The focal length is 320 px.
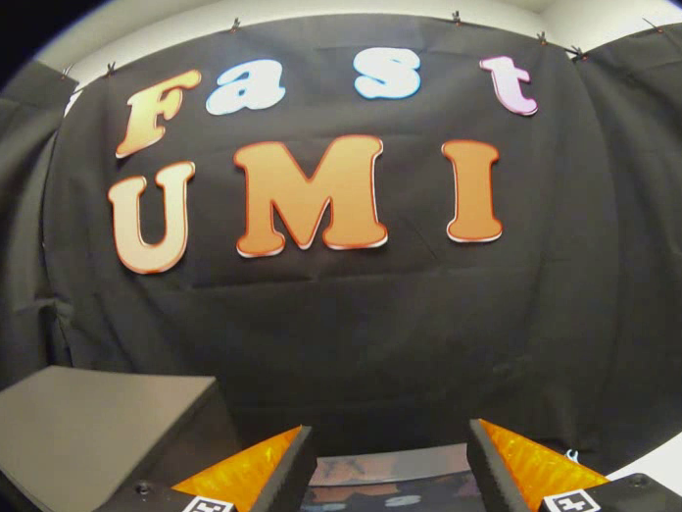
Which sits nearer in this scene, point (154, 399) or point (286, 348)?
point (154, 399)

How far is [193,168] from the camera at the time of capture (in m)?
0.787

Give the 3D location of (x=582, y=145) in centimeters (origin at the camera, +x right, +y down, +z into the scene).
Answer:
(76.4, -46.5, 75.6)

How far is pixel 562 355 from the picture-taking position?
77.7cm

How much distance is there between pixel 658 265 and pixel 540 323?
18.32 inches

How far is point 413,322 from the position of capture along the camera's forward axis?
0.788 meters

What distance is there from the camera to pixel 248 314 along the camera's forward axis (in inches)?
31.03

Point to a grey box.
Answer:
(89, 428)

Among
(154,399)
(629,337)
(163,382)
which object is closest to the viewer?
(154,399)

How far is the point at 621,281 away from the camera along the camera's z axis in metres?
0.713

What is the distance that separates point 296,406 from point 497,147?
102.9 centimetres

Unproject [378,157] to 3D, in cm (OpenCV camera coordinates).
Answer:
(8.9, -29.9, 79.0)

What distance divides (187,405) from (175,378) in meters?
0.100

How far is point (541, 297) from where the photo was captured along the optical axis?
79.0 centimetres

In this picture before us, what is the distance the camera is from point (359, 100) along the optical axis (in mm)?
795

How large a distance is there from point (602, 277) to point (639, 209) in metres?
0.299

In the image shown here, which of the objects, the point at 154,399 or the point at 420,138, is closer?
the point at 154,399

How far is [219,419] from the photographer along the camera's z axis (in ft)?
1.145
